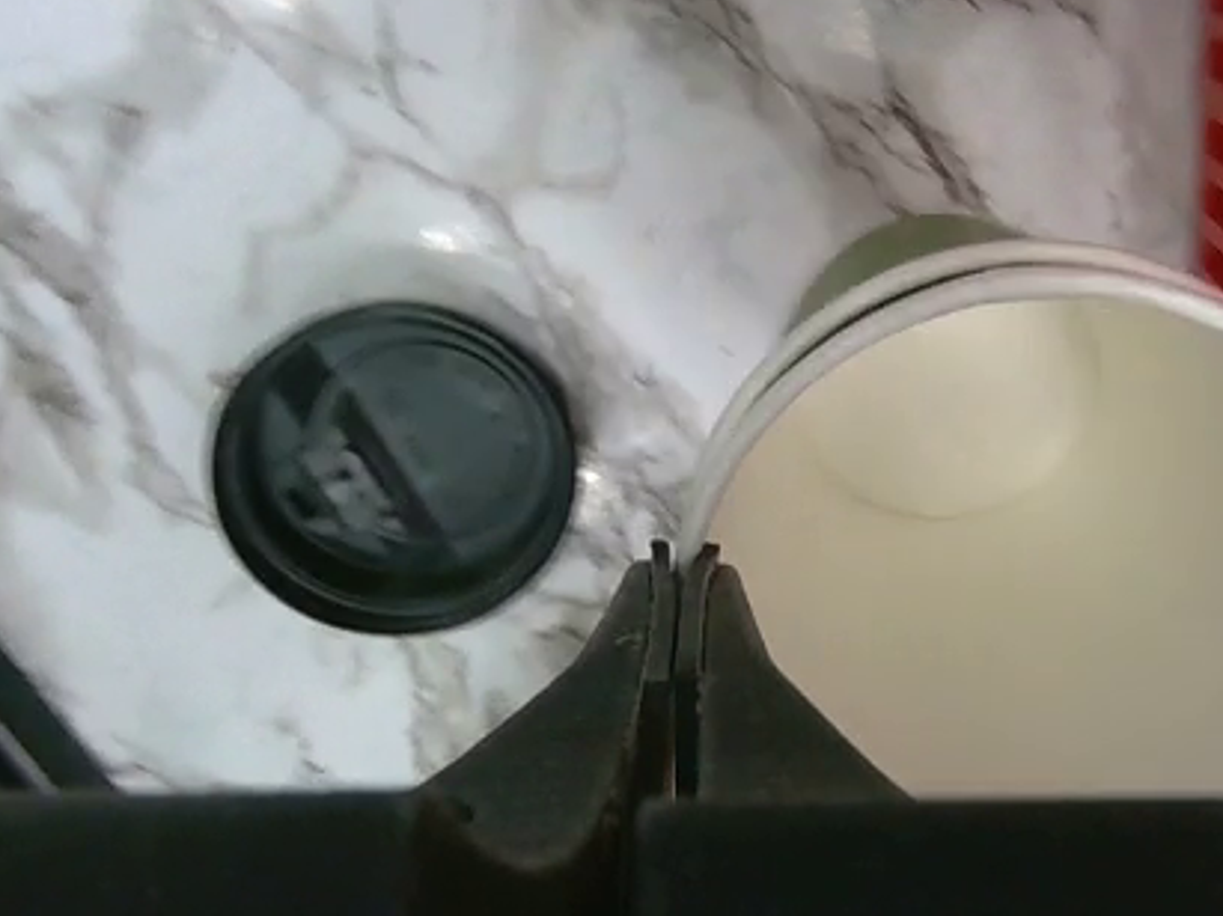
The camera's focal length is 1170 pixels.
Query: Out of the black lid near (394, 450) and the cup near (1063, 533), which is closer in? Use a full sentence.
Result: Out of the black lid near (394, 450) and the cup near (1063, 533), closest to the camera is the cup.
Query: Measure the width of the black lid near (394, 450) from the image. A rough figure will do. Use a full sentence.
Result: Side to side, the width of the black lid near (394, 450) is about 91 mm.
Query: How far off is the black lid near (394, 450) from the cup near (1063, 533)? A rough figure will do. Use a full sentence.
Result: The distance from the cup near (1063, 533) to the black lid near (394, 450) is 185 mm.
